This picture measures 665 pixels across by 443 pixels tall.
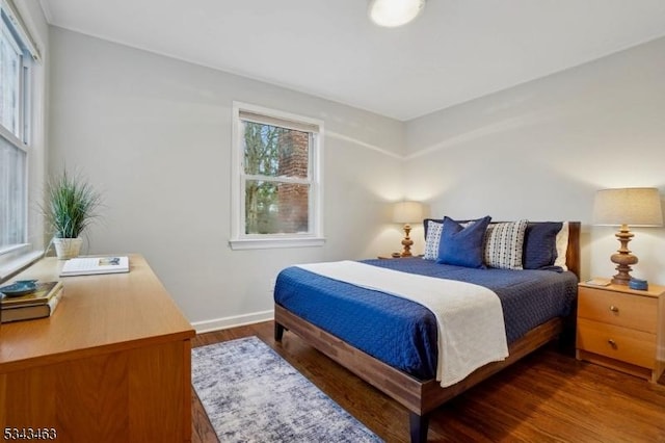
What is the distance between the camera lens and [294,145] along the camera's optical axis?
11.7 ft

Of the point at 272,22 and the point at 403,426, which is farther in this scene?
the point at 272,22

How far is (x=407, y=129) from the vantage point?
175 inches

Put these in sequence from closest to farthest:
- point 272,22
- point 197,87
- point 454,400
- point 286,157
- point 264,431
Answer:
1. point 264,431
2. point 454,400
3. point 272,22
4. point 197,87
5. point 286,157

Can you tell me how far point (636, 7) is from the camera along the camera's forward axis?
2.09 m

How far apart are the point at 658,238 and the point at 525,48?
1.78 m

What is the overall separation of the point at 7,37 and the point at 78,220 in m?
1.04

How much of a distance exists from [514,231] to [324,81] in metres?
2.26

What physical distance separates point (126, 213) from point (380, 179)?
2835mm

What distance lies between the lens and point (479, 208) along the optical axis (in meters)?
3.59

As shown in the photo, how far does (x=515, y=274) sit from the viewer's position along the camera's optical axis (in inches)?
96.8

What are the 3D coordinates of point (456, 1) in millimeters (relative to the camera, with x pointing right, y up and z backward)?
(776, 1373, -2023)

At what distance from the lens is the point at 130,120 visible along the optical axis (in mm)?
2596

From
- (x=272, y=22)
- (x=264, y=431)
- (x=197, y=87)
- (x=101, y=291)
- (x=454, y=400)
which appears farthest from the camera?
(x=197, y=87)

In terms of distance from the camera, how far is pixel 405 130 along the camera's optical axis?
176 inches

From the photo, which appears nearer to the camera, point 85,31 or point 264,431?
point 264,431

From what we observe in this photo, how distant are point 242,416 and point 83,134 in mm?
2300

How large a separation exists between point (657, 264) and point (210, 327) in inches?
144

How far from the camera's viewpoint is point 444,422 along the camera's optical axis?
66.2 inches

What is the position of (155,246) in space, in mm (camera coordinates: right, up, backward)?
(-1481, -213, -2707)

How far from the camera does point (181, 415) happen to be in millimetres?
778

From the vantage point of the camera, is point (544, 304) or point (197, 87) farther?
point (197, 87)

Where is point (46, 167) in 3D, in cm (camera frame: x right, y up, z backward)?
(-200, 37, -226)
